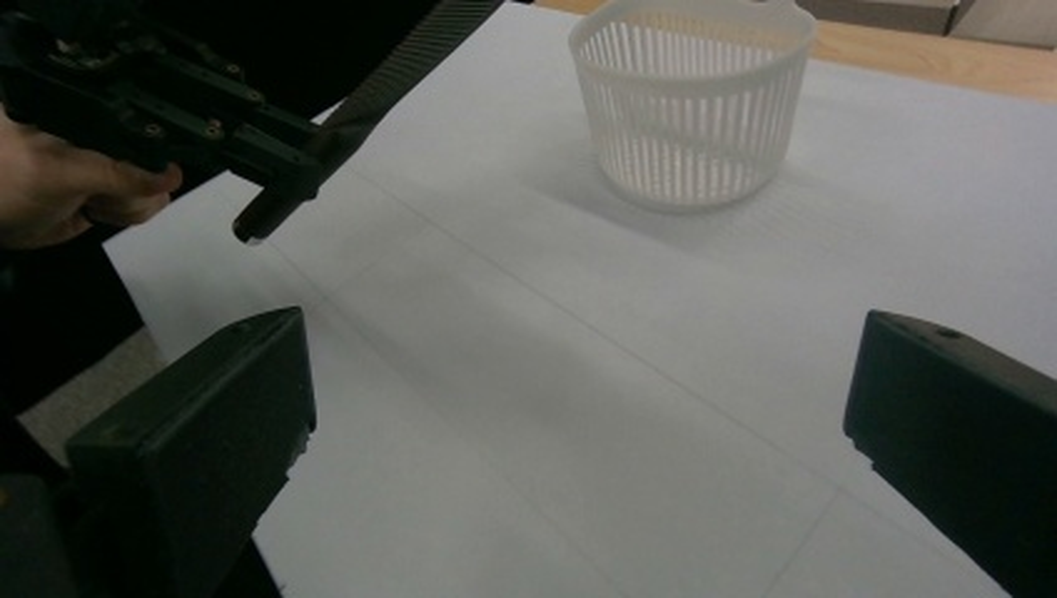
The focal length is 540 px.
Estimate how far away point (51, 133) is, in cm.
22.5
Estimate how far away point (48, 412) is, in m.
1.356
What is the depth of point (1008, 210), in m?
0.292
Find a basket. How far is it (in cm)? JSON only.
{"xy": [689, 63], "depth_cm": 36.6}
